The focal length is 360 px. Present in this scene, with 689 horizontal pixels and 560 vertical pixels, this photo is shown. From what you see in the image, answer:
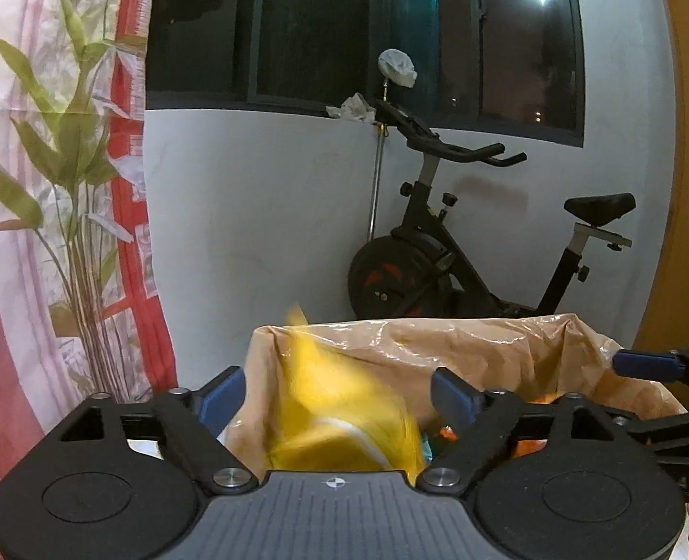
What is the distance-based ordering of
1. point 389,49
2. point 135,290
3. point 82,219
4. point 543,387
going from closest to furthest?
point 543,387 < point 82,219 < point 135,290 < point 389,49

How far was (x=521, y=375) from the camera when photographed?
29.7 centimetres

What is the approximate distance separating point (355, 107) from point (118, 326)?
131.5cm

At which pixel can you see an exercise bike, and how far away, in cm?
(439, 270), 120.2 cm

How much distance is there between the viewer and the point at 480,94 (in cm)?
133.3

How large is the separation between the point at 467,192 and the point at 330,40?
36.38 inches

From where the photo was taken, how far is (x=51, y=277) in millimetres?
351

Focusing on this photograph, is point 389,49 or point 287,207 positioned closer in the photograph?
point 287,207

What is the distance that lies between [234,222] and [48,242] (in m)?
0.761

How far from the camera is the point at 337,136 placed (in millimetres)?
1364

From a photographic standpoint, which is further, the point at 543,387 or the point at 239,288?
the point at 239,288

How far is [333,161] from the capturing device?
137.6cm

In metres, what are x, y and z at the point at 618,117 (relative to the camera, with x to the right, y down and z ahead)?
(0.978, -0.582, 0.880)

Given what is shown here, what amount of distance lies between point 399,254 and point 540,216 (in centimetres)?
57.2

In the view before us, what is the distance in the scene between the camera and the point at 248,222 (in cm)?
113.1

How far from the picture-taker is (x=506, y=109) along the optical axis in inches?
49.66

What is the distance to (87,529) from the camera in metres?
0.035

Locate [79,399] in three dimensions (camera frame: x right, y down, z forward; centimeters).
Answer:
(-40.0, 17.9, 40.3)

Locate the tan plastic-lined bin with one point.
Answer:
[463,346]

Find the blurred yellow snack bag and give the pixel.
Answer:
[339, 418]
